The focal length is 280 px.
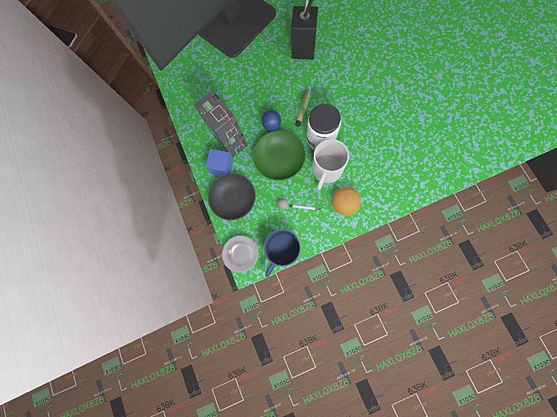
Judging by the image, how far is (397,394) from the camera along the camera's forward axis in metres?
1.302

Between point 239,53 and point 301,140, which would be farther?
point 239,53

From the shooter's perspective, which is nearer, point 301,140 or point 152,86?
point 301,140

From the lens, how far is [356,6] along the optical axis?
0.875 m

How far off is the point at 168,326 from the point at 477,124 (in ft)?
5.059

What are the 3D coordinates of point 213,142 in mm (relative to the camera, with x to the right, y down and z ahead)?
(-191, -195, 820)

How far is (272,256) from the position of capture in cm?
74.2

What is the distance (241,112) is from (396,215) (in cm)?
53.1

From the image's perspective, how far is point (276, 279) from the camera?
143.7 centimetres

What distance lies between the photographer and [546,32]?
0.816 metres

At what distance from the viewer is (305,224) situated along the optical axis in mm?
756

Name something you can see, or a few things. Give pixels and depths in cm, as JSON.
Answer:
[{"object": "box", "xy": [221, 123], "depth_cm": 64.3}, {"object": "marker", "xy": [303, 108], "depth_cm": 80.4}, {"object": "mug", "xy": [281, 249], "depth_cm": 74.4}]

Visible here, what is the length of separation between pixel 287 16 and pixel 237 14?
160mm

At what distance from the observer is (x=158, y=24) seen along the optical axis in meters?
0.683

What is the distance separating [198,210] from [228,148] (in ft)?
2.824

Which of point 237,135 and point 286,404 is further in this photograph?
point 286,404

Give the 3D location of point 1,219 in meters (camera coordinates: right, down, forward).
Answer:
(-0.524, 0.020, 0.527)

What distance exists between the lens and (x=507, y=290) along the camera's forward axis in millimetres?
1354
